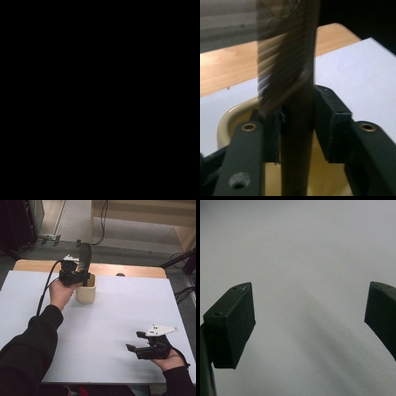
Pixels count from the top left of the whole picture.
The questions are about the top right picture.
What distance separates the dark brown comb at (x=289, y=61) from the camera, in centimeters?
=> 8.3 cm
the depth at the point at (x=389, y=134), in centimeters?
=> 29.0 cm
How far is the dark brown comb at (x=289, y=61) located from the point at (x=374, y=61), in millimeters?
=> 378 mm
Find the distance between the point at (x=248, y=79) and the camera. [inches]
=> 11.3 in
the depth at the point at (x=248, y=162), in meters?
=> 0.054 m
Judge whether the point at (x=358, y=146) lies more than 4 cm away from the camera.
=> yes
